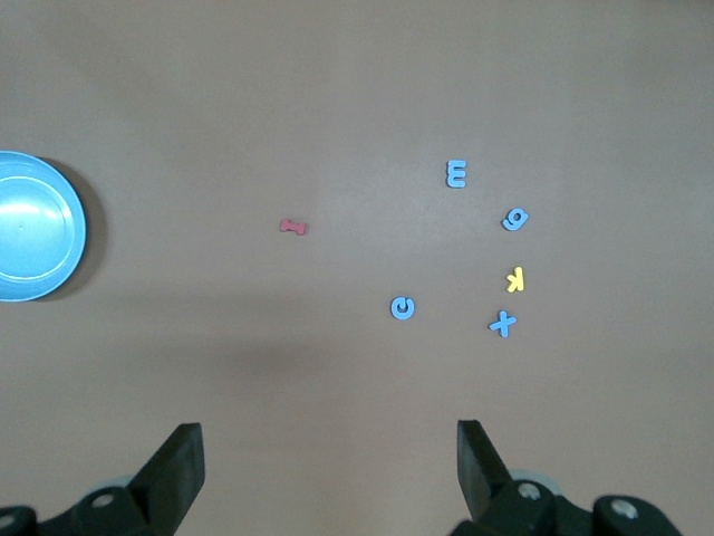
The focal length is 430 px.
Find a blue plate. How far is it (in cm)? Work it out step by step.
Location: (42, 228)
Opposite edges: (42, 161), (42, 295)
Apparent size = 295 - 161 = 134 px
Physical size ~ 17.7 cm
Distance = focal length * physical size / apparent size = 430 * 17.7 / 134 = 56.8 cm
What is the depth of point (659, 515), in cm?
9.5
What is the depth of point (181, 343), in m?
0.61
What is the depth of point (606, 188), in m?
0.60
